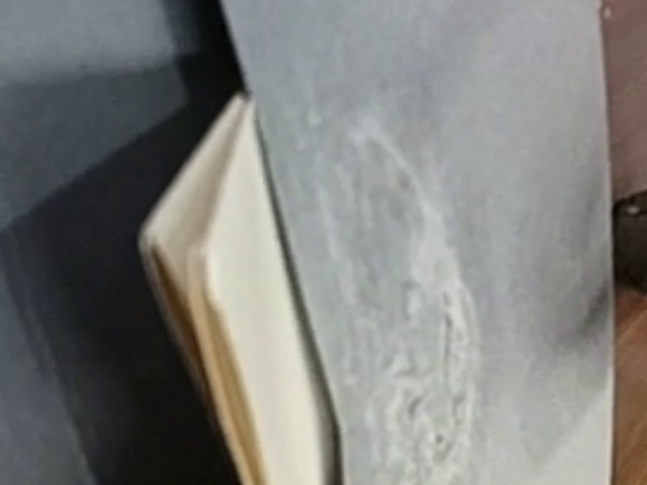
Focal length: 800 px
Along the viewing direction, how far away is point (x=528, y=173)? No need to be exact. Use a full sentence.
As far as I can tell, point (x=528, y=173) is 12 cm from the camera.

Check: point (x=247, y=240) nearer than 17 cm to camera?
Yes

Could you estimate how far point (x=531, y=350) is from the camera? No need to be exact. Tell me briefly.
The distance from the camera to point (x=531, y=350) is 13 cm.

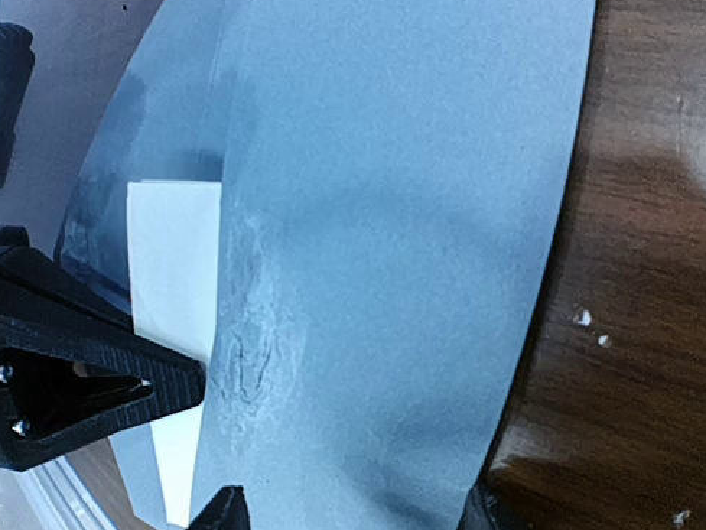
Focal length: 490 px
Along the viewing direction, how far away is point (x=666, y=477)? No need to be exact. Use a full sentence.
As far as I can tell, point (x=666, y=477) is 7 cm from the camera.

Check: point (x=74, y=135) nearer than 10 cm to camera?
No

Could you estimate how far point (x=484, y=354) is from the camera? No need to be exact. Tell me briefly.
The distance from the camera to point (x=484, y=354) is 9 cm.

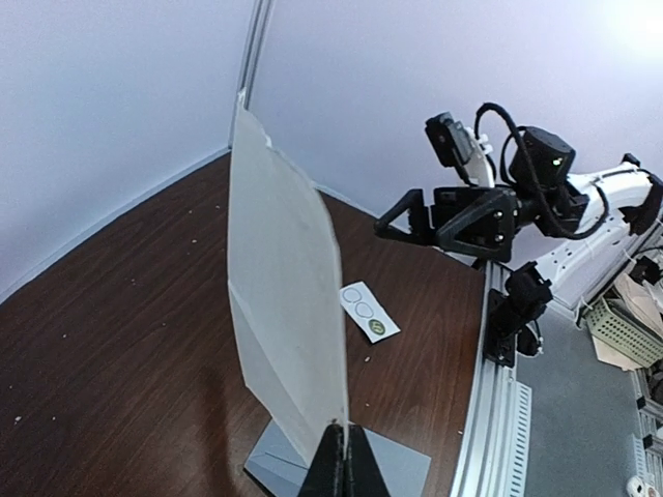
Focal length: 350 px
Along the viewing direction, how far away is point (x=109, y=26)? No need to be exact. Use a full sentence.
As far as I can tell, point (x=109, y=26) is 37 cm from the camera.

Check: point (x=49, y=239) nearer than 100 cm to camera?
Yes

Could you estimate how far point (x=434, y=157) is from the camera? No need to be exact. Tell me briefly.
The distance from the camera to point (x=434, y=157) is 73 cm.

